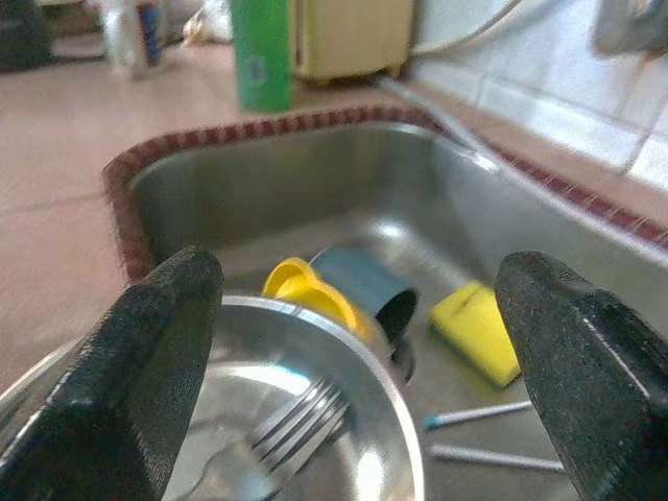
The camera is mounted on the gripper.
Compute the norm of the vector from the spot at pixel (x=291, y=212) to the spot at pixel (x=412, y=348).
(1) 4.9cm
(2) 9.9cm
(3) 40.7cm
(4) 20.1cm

(4) 20.1cm

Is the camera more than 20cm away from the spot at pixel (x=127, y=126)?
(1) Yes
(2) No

(1) Yes

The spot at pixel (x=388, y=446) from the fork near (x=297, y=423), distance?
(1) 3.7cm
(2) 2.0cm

(1) 3.7cm

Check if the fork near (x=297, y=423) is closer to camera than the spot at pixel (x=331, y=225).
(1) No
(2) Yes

(2) Yes

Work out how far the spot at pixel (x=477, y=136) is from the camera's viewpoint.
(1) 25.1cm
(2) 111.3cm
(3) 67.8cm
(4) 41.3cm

(4) 41.3cm

